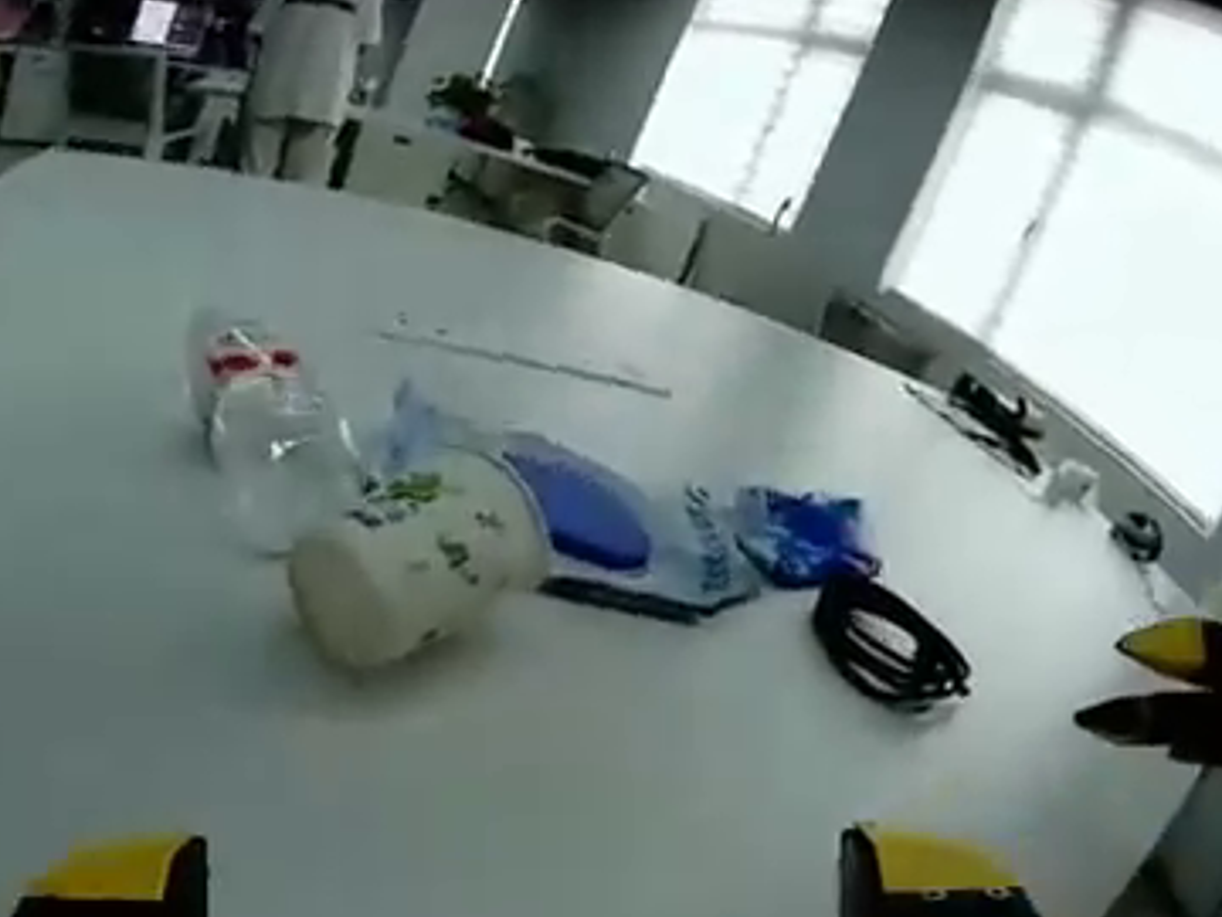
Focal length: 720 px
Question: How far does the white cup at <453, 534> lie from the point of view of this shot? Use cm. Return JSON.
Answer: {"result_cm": 25.3}

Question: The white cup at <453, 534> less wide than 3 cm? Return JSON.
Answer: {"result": false}

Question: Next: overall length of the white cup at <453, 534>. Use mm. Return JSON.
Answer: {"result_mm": 99}

